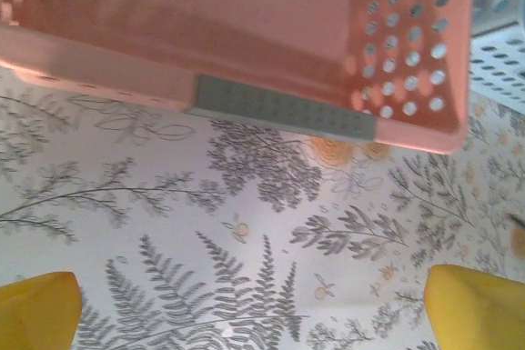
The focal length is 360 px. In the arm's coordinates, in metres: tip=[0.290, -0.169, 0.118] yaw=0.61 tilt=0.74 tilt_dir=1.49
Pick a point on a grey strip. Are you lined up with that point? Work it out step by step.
Grey strip: at (225, 99)
Going straight down, the gripper lands at: (152, 241)
Gap right in the image: about 0.000 m
Gap up in the image: about 0.055 m
Image right, in the arm's axes = (cos(yaw), sin(yaw)) = (cos(0.61), sin(0.61)) = (0.820, 0.573)
Image up, in the arm's axes = (-sin(yaw), cos(yaw)) = (-0.573, 0.820)
Move = gap right * image right + gap up * image up = 0.000 * (0.820, 0.573) + 0.055 * (-0.573, 0.820) = (-0.032, 0.045) m
Target = tip + move = (0.290, -0.169) + (-0.032, 0.045) = (0.258, -0.124) m
Distance to move = sqrt((-0.032)^2 + 0.045^2) = 0.055 m
Lined up (within 0.02 m)? 0.055 >= 0.02, so no
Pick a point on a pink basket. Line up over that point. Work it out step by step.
Pink basket: at (352, 25)
Going straight down, the gripper lands at: (152, 241)
Gap right in the image: about 0.134 m
Gap up in the image: about 0.139 m
Image right, in the arm's axes = (cos(yaw), sin(yaw)) = (cos(0.61), sin(0.61)) = (0.820, 0.573)
Image up, in the arm's axes = (-sin(yaw), cos(yaw)) = (-0.573, 0.820)
Move = gap right * image right + gap up * image up = 0.134 * (0.820, 0.573) + 0.139 * (-0.573, 0.820) = (0.030, 0.191) m
Target = tip + move = (0.290, -0.169) + (0.030, 0.191) = (0.320, 0.022) m
Distance to move = sqrt(0.030^2 + 0.191^2) = 0.193 m
Lined up to begin with (within 0.02 m)? 0.193 >= 0.02, so no
